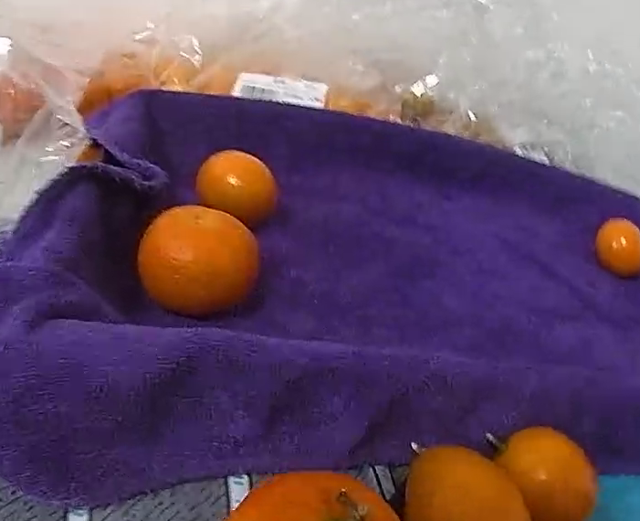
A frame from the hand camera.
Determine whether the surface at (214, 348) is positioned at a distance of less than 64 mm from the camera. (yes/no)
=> no
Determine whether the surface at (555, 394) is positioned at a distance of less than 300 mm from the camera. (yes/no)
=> yes
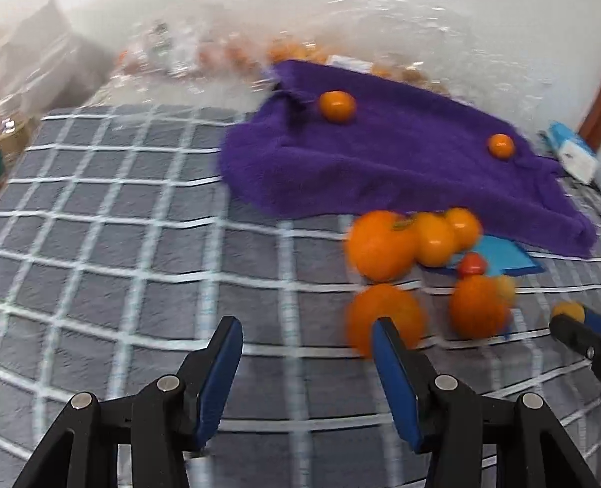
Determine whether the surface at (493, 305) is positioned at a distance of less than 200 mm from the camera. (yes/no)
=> yes
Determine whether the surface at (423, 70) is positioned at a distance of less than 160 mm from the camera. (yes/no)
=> no
